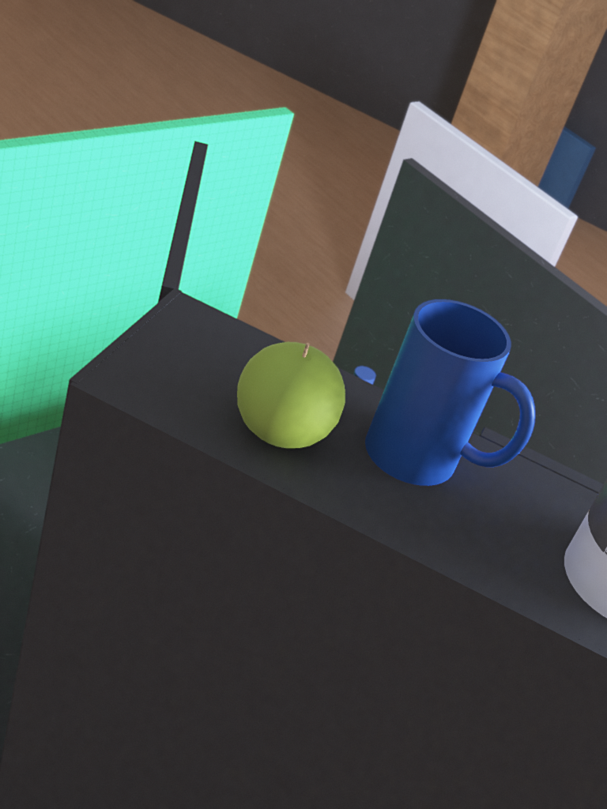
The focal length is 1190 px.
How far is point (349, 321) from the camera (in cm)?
201.9
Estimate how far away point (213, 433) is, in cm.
80.5
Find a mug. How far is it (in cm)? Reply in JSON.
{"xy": [444, 395], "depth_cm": 77.0}
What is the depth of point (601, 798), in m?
0.80
